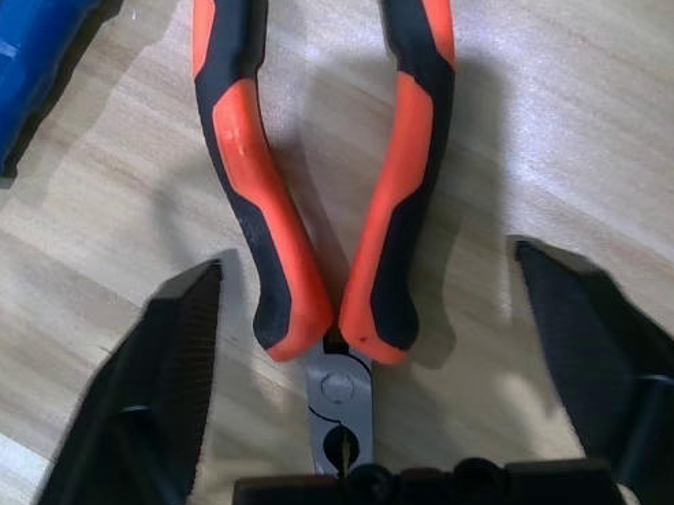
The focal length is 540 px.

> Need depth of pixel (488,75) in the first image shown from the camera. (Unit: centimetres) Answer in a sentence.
From the lens, pixel (488,75) in the first image shown is about 12.8 cm away.
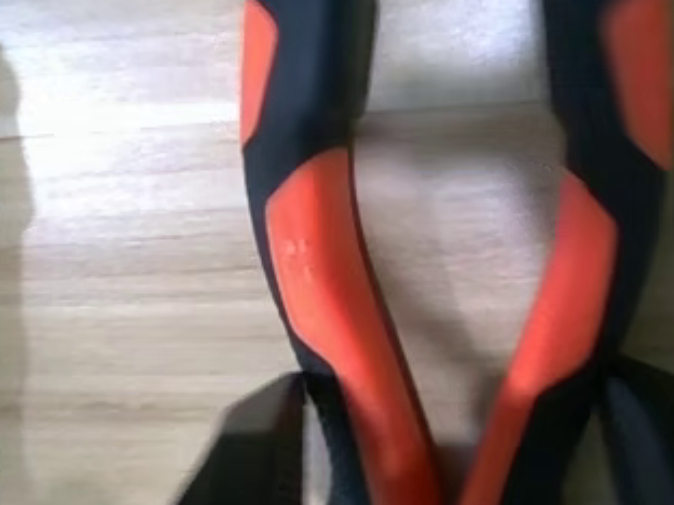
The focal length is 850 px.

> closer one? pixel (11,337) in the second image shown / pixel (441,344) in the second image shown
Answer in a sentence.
Between pixel (11,337) in the second image shown and pixel (441,344) in the second image shown, the one that comes first in depth is pixel (441,344) in the second image shown.
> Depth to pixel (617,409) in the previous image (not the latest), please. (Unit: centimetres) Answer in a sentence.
The image puts pixel (617,409) in the previous image (not the latest) at a depth of 8.4 cm.
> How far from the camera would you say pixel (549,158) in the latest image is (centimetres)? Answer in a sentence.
In camera coordinates, pixel (549,158) in the latest image has a depth of 12.0 cm.
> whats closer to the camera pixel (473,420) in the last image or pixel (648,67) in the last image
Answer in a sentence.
Of pixel (473,420) in the last image and pixel (648,67) in the last image, the camera is closer to pixel (648,67) in the last image.
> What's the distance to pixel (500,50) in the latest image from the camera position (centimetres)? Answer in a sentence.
Pixel (500,50) in the latest image appears at a camera distance of 11.9 cm.
